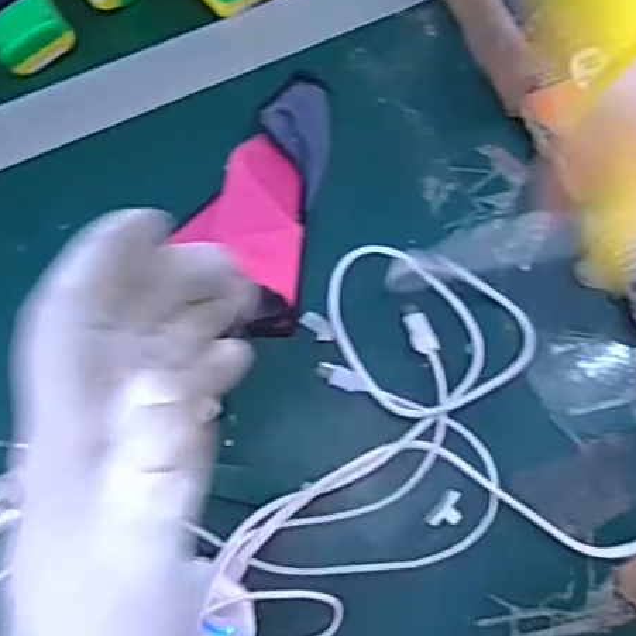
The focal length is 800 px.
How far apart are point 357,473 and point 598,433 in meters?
0.129

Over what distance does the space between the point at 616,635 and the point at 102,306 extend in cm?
30.0

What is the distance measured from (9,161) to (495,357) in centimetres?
30.9

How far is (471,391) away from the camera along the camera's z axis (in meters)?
0.415

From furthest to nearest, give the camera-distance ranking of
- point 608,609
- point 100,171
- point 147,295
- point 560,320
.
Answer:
point 100,171
point 560,320
point 608,609
point 147,295

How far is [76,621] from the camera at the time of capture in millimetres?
209

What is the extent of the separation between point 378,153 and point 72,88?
0.620 ft

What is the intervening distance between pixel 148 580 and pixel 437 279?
10.71 inches

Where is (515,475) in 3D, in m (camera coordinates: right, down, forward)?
(0.102, 0.080, 0.414)

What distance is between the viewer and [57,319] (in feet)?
0.772

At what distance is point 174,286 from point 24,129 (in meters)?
0.270

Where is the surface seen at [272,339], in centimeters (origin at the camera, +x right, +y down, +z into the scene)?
(-2.4, 1.0, 42.5)

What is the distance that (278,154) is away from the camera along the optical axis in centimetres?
44.5

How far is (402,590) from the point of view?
39.9cm

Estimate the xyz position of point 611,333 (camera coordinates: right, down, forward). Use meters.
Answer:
(0.158, 0.008, 0.426)

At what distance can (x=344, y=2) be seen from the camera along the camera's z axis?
496 mm

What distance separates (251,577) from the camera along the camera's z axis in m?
0.381

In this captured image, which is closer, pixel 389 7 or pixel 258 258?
pixel 258 258

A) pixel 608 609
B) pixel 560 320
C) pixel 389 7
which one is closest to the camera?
pixel 608 609

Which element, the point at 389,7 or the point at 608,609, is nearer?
the point at 608,609

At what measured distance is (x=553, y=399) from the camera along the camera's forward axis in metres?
0.422

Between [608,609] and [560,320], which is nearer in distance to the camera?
[608,609]

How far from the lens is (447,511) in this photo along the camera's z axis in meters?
0.400
